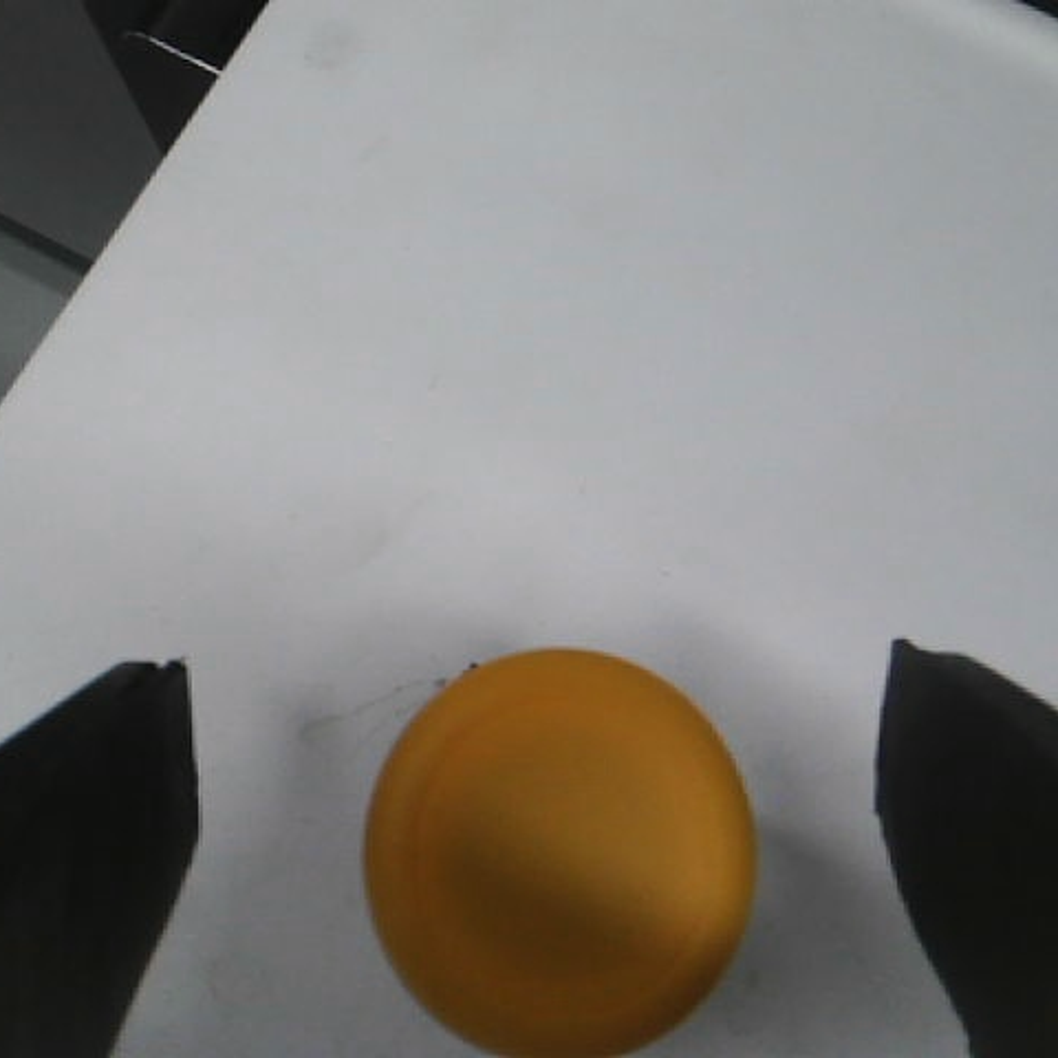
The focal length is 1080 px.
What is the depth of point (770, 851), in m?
0.179
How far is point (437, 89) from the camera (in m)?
0.211
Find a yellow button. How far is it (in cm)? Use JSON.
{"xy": [560, 825], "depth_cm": 10.6}
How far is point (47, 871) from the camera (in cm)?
8.2
